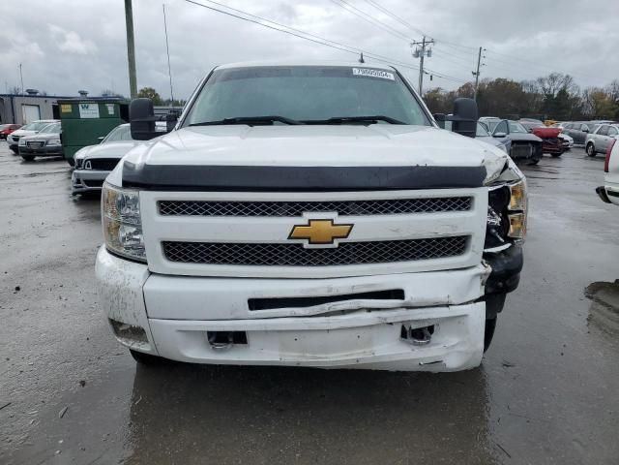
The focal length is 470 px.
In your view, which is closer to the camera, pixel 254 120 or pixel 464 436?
pixel 464 436

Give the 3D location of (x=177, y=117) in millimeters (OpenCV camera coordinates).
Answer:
(-1161, -1008, 4160)

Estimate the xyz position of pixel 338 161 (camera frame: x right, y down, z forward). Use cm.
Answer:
(13, -31, 204)

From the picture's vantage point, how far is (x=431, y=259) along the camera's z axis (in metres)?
2.20

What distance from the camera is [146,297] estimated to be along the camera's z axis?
2080 millimetres

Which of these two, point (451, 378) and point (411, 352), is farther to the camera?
point (451, 378)

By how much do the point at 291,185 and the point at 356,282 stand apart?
1.67 ft

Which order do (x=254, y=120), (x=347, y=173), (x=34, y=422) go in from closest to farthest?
(x=347, y=173) → (x=34, y=422) → (x=254, y=120)

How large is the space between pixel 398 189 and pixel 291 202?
0.47 metres

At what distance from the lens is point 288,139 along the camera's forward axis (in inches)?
94.1

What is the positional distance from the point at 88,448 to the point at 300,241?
1439mm

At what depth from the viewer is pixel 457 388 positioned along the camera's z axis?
2.76 meters

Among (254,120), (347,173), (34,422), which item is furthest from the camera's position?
(254,120)

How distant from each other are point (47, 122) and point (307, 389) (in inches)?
1006

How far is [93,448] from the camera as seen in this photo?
2.27m

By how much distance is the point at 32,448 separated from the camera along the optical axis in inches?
89.2

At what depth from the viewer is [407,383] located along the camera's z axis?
2807 millimetres

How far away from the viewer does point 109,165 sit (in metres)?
8.66

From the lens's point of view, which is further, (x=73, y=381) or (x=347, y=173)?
(x=73, y=381)

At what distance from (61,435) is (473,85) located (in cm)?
8604

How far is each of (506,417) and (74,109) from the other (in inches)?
621

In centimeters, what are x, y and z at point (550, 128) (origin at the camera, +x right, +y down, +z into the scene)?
(1136, -489, 2227)

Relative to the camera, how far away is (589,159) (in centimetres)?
2178
